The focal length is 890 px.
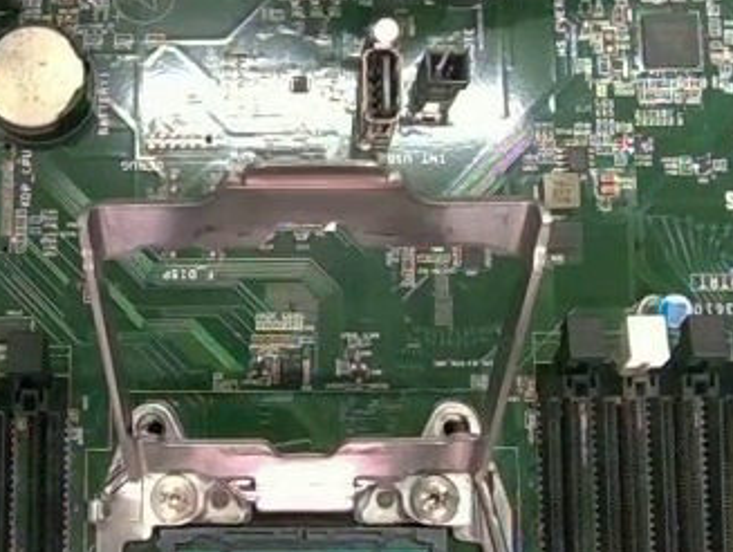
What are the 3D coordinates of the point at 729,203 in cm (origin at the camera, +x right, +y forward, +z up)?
(6.8, 17.9, 1.4)

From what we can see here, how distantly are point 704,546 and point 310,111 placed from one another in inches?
4.25

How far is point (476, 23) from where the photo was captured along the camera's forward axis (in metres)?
0.180

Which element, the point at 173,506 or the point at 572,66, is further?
the point at 572,66

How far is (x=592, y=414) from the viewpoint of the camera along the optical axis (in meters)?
0.167

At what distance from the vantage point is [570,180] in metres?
0.174

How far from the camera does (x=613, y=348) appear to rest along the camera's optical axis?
16.1 centimetres

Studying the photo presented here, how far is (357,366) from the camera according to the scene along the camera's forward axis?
0.167 m

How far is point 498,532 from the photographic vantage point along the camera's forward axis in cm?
16.3

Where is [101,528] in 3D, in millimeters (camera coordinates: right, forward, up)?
(-48, 154, -46)

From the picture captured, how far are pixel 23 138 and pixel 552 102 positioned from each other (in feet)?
0.334

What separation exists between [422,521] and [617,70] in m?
0.094

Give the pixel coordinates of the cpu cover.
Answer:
(312,214)

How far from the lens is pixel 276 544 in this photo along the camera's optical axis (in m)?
0.154

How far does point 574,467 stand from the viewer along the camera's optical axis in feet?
0.546

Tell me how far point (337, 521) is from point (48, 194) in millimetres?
82
